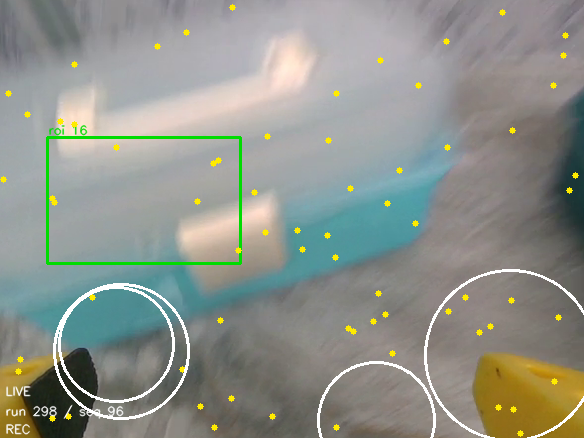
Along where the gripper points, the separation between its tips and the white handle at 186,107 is 12.0 cm.
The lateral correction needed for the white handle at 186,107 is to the left.
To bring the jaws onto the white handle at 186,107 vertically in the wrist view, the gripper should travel 4.5 cm up.
